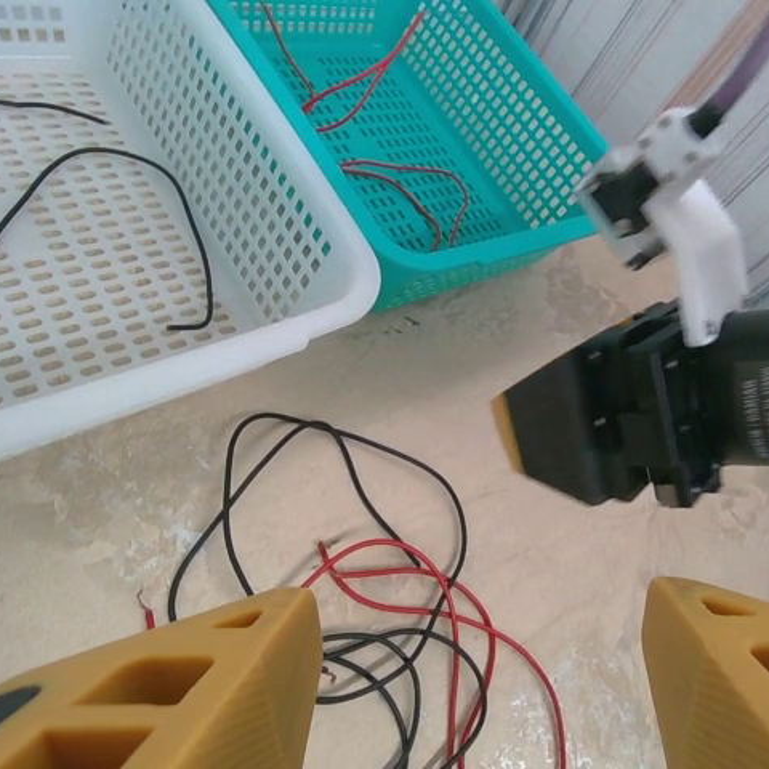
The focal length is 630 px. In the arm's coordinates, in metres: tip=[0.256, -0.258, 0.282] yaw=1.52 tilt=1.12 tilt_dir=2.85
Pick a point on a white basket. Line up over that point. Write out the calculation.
White basket: at (72, 300)
Where the gripper would land: (226, 747)
Gap right in the image ~ -0.135 m
Gap up in the image ~ 0.214 m
Image right, in the arm's axes = (cos(yaw), sin(yaw)) = (cos(1.52), sin(1.52)) = (0.051, 0.999)
Image up, in the arm's axes = (-sin(yaw), cos(yaw)) = (-0.999, 0.051)
Move = gap right * image right + gap up * image up = -0.135 * (0.051, 0.999) + 0.214 * (-0.999, 0.051) = (-0.221, -0.124) m
New position = tip + move = (0.256, -0.258) + (-0.221, -0.124) = (0.035, -0.382) m
Distance to move = sqrt((-0.221)**2 + (-0.124)**2) = 0.253 m
Lined up to begin with (within 0.02 m)? 0.253 >= 0.02, so no
